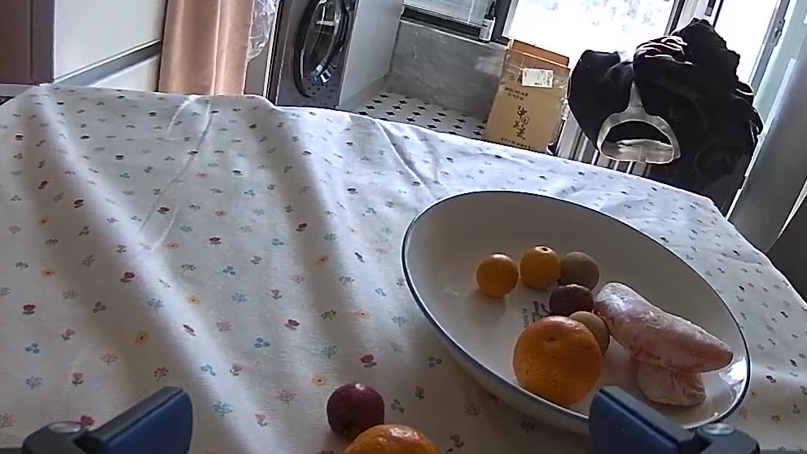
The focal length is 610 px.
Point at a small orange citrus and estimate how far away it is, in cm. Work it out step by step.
Pixel: (555, 353)
Endpoints: (516, 339), (599, 376)
Apparent span = sqrt((599 - 516)^2 + (376 - 339)^2) = 91 px
True span: about 4.3 cm
Depth = focal length * true span / apparent span = 610 * 4.3 / 91 = 28.8 cm
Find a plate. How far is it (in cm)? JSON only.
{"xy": [465, 228], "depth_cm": 36.4}
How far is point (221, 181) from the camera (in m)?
0.402
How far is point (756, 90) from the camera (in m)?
1.418
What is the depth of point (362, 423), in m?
0.242
